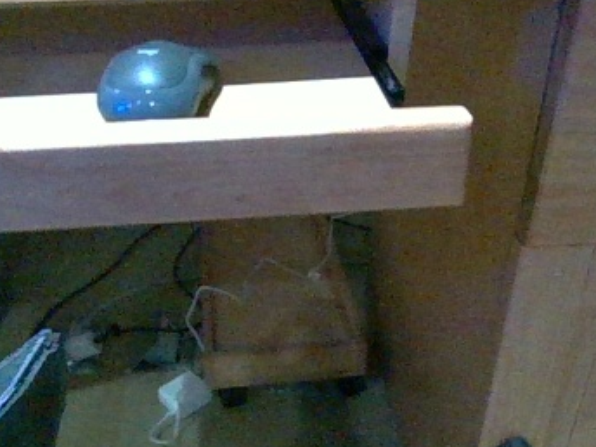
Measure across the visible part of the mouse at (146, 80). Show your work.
Actual size ~ 5.8 cm
Opposite edges: (101, 80), (217, 80)
Apparent size = 217 - 101 = 116 px
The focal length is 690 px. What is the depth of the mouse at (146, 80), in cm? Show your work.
Depth = focal length * actual size / apparent size = 690 * 5.8 / 116 = 34.5 cm
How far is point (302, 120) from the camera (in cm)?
30.5
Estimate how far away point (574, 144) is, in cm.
48.6
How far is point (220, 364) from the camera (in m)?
1.022
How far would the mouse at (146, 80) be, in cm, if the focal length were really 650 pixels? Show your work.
Depth = focal length * actual size / apparent size = 650 * 5.8 / 116 = 32.5 cm
